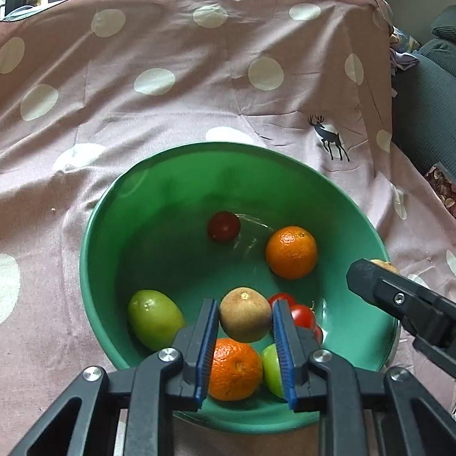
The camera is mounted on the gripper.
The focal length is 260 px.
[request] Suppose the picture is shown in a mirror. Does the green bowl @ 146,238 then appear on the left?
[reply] no
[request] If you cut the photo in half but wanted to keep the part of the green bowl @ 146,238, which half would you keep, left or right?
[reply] left
